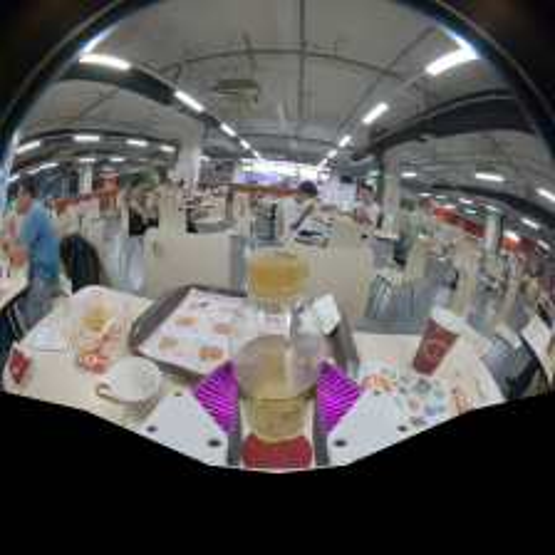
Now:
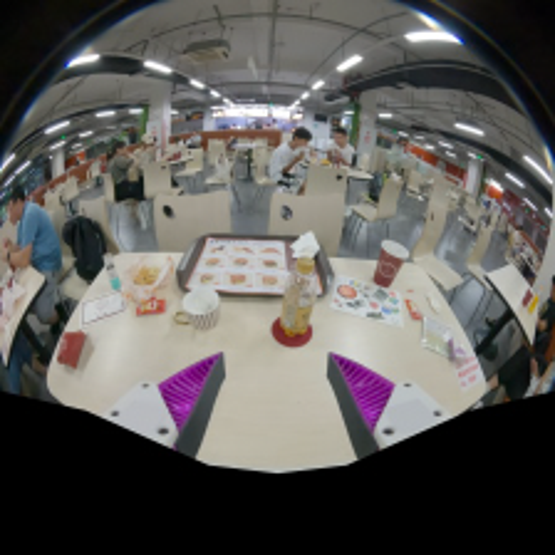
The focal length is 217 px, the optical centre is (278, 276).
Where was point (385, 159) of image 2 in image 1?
[408, 222]
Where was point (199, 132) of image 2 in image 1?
[227, 183]
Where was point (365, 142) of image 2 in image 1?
[389, 204]
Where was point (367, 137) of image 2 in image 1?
[392, 199]
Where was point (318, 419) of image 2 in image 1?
out of view
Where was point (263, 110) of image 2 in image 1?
[291, 168]
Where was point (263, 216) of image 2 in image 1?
hidden
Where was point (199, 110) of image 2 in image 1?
[230, 161]
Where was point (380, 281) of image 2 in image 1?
[421, 366]
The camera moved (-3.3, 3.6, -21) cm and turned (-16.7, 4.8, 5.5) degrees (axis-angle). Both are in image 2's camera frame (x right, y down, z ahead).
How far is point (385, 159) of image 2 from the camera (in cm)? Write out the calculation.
In image 1: (408, 222)
Lens distortion: too large to triangulate
Estimated depth ≈ 504.7 cm
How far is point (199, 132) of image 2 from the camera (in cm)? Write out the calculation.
In image 1: (227, 183)
Lens distortion: too large to triangulate
Estimated depth ≈ 528.8 cm
